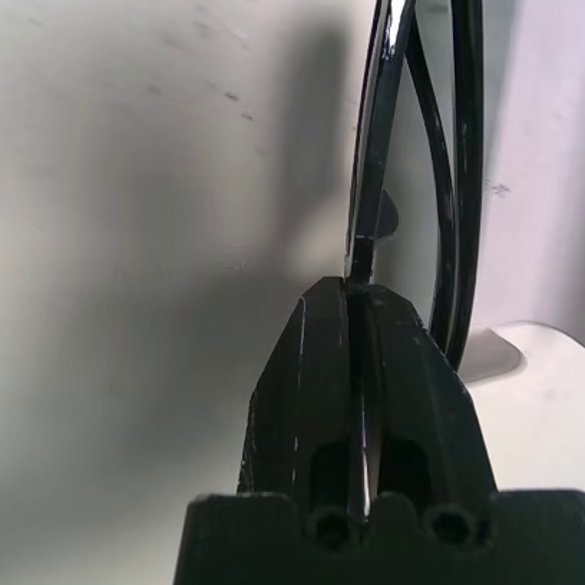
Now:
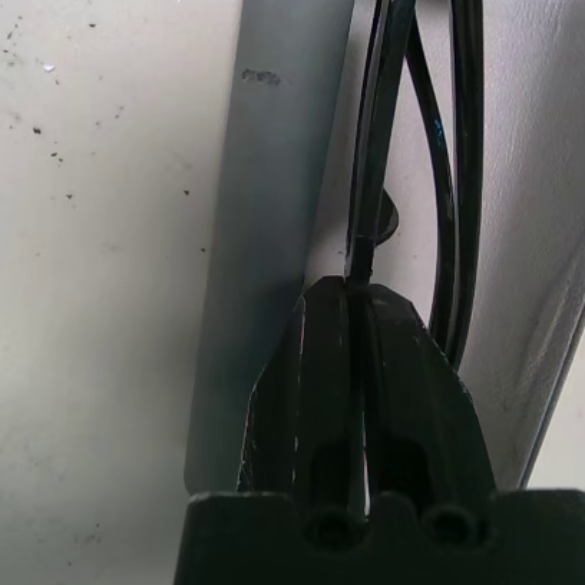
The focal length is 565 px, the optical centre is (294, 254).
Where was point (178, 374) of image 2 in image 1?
hidden
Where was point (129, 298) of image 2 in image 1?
[327, 239]
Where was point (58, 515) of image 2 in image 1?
hidden
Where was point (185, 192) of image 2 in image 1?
hidden
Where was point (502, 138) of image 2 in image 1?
out of view
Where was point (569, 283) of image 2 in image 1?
out of view
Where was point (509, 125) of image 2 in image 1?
out of view
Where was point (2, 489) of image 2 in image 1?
[231, 427]
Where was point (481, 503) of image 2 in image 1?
on the gripper
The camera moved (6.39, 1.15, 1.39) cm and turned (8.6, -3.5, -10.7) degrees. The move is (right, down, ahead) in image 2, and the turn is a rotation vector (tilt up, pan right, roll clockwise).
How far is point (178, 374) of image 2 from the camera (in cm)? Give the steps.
Match in image 1: hidden, so can't triangulate
Depth by eye ≈ 16.6 cm
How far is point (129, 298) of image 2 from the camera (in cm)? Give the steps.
Match in image 1: (327, 239)
Lens distortion: small
Without the rotation = (327, 239) rotated by (-8.6, 3.5, 10.7) degrees = (356, 334)
Shift in x = 356 − 129 = 227 px
Pixels from centre = 356 − 294 = 62 px
Depth = (focal length × move right − pixels from centre × move ahead) ÷ shift = (565 × 6.39 − 62 × 1.39) ÷ 227 = (3610.35 − 86.18) ÷ 227 = 3524.17 ÷ 227 = 15.5 cm
